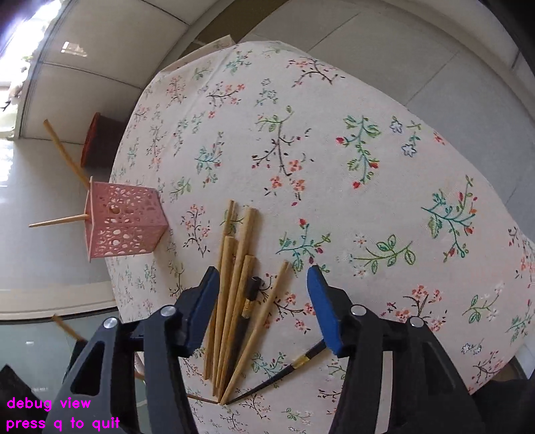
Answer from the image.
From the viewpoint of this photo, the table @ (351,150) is 13 cm away.
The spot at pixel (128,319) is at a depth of 36 cm.
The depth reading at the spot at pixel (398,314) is 11 cm.
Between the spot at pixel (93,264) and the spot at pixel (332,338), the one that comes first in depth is the spot at pixel (332,338).
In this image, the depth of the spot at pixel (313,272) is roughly 11 cm.
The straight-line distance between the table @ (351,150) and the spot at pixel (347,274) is 9 cm.
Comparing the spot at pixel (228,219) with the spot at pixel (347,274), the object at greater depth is the spot at pixel (228,219).
